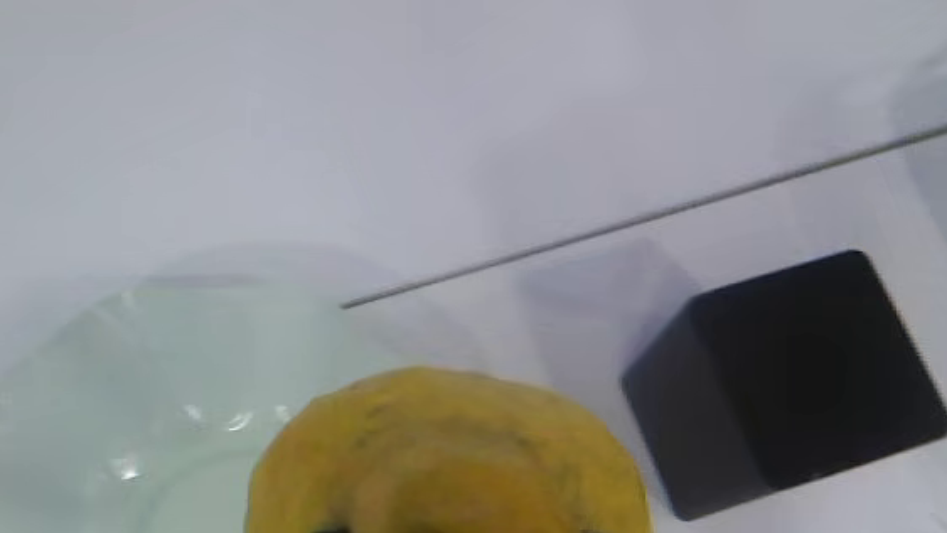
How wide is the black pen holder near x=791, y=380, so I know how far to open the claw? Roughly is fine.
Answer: about 8cm
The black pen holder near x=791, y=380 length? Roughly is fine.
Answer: about 12cm
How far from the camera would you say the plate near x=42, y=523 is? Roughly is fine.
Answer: about 35cm
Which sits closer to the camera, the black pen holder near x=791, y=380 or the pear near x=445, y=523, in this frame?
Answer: the pear
